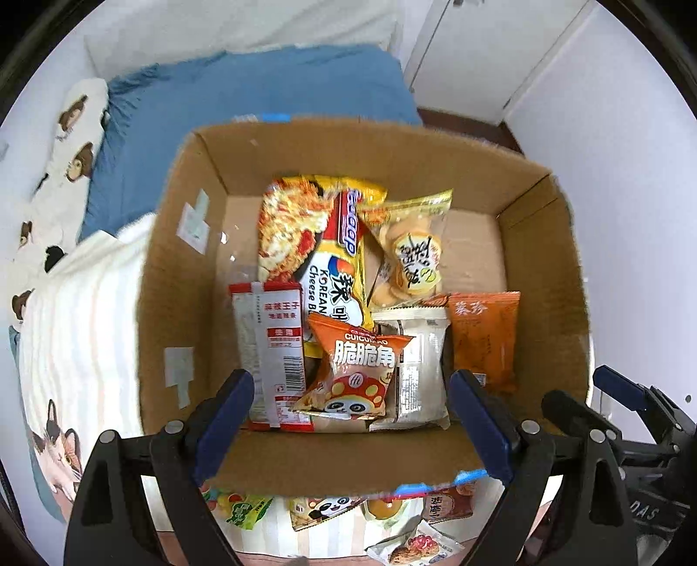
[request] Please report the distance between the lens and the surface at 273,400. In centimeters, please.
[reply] Approx. 21.1 cm.
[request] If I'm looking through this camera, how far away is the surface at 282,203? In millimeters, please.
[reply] Approx. 220 mm.
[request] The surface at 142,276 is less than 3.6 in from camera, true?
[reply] No.
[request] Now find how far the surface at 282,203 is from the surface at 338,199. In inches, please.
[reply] Approx. 2.0 in.
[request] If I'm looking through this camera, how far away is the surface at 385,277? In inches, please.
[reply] Approx. 9.8 in.
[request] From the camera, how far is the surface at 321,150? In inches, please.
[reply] Approx. 7.7 in.
